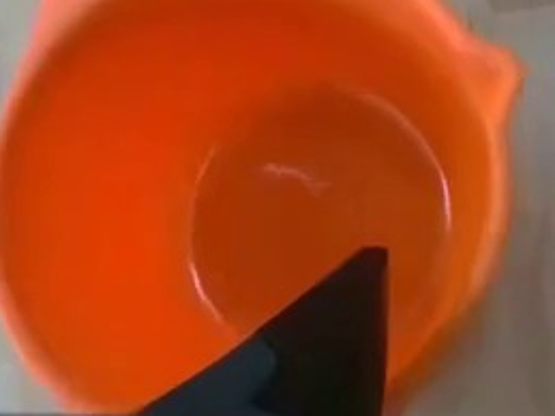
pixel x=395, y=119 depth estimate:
156 millimetres
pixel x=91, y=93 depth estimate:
132 millimetres
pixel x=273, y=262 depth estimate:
160 millimetres
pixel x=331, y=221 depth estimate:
158 millimetres
